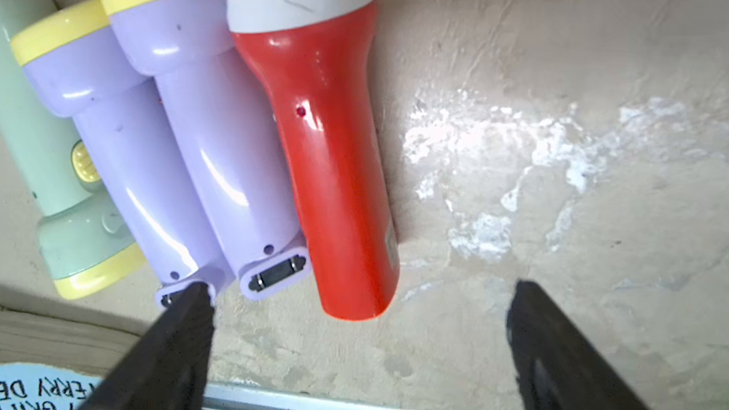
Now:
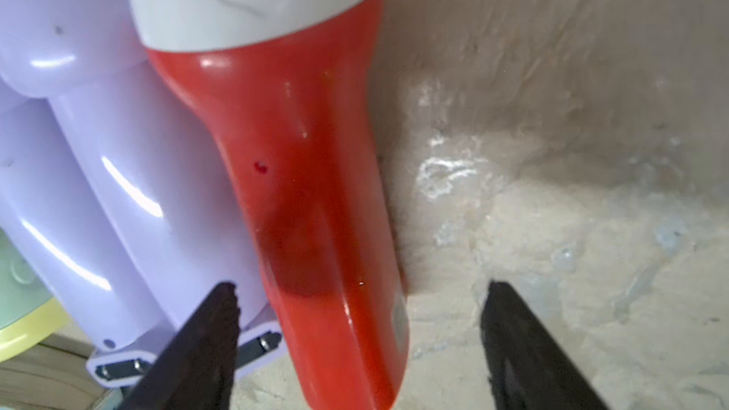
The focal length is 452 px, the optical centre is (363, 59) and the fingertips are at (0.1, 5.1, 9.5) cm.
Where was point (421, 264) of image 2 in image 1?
[408, 215]
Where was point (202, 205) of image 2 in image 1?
[252, 156]
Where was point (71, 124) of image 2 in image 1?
[169, 96]
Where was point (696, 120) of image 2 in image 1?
[585, 90]
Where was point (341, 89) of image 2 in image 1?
[352, 62]
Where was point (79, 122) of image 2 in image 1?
[174, 94]
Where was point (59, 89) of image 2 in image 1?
[167, 69]
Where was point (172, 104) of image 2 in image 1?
[239, 79]
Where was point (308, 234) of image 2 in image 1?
[329, 162]
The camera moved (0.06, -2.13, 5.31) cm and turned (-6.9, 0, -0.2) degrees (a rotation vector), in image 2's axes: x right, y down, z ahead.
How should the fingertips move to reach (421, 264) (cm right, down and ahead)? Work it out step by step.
In image 1: (408, 215)
Lens distortion: small
Without the rotation = (408, 215) rotated by (6.9, 0, 0.2) degrees = (406, 156)
Shift in y = 156 - 264 = -108 px
Pixels from centre = 156 - 59 = 97 px
Depth = (focal length · move down - pixels from centre · move ahead) / shift = (452 · (-2.13) - 97 · 5.31) / (-108) = (-962.76 - 515.07) / (-108) = -1477.83 / (-108) = 13.7 cm
Right of the camera ≈ 1.8 cm
Down from the camera ≈ 5.8 cm
From the fingertips = (right, down, depth) - fingertips = (1.8, 5.8, 13.7) - (0.1, 5.1, 9.5) = (1.7, 0.7, 4.2) cm
Is that point where the fingertips would close? no
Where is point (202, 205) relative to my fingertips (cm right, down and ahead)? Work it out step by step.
In image 1: (252, 156)
Lens distortion: small
Without the rotation = (252, 156) rotated by (6.9, 0, 0.2) degrees = (254, 100)
Shift in y = 100 - 205 = -105 px
Pixels from centre = 100 - 59 = 41 px
Depth = (focal length · move down - pixels from centre · move ahead) / shift = (452 · (-2.13) - 41 · 5.31) / (-105) = (-962.76 - 217.71) / (-105) = -1180.47 / (-105) = 11.2 cm
Right of the camera ≈ -4.0 cm
Down from the camera ≈ 3.4 cm
From the fingertips = (right, down, depth) - fingertips = (-4.0, 3.4, 11.2) - (0.1, 5.1, 9.5) = (-4.1, -1.7, 1.7) cm
Is that point where the fingertips would close? no
